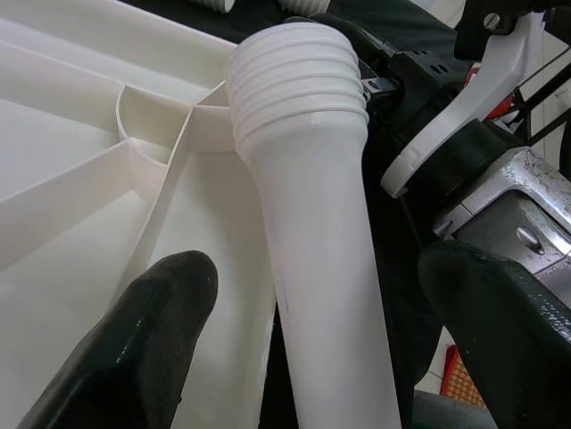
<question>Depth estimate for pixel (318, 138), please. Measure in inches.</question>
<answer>about 5 in</answer>
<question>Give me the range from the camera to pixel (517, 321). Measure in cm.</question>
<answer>about 7 cm</answer>
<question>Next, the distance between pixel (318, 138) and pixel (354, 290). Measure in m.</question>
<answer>about 0.06 m</answer>
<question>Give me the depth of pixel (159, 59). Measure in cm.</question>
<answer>about 20 cm</answer>
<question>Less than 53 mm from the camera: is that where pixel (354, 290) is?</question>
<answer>no</answer>
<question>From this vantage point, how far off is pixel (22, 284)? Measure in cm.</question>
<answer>about 13 cm</answer>
